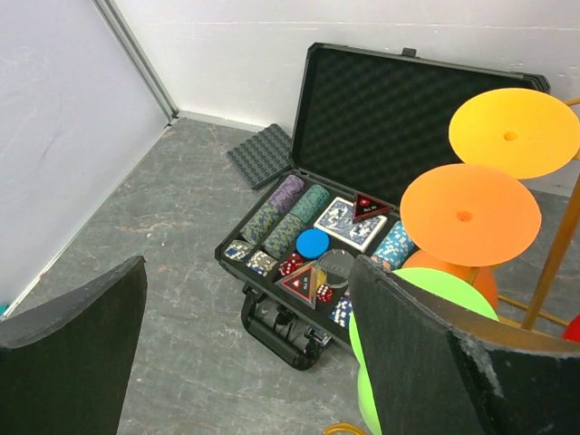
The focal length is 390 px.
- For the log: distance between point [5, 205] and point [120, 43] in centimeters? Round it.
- About 45 centimeters
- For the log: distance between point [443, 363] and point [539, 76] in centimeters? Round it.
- About 51 centimeters
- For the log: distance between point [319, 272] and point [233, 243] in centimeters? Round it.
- About 16 centimeters
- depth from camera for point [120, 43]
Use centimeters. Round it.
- About 88 centimeters
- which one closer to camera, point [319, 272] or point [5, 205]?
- Point [319, 272]
